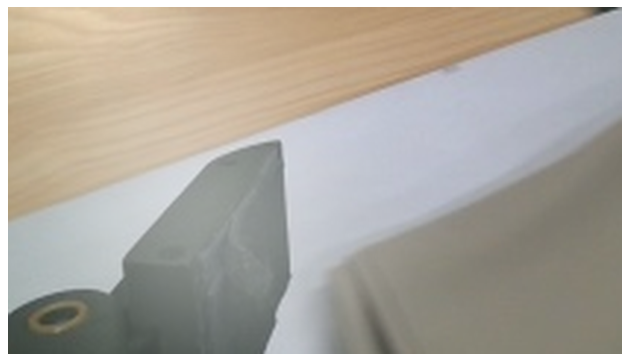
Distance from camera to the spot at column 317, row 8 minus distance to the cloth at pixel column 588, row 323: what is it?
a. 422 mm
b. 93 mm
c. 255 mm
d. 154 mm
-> b
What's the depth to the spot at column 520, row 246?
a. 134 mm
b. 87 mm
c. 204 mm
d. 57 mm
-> c
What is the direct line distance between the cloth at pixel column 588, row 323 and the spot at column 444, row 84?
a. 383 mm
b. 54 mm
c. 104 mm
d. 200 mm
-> c
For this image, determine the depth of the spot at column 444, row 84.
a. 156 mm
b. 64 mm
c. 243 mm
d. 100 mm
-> c
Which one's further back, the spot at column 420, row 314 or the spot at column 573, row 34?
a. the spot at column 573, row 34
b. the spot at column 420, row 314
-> a
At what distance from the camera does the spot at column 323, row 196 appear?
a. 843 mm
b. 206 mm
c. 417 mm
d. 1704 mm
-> b
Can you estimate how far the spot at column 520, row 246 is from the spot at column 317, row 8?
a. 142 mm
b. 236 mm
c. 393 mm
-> a
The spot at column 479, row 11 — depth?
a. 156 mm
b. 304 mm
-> b
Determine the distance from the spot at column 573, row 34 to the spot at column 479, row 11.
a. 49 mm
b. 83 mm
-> a
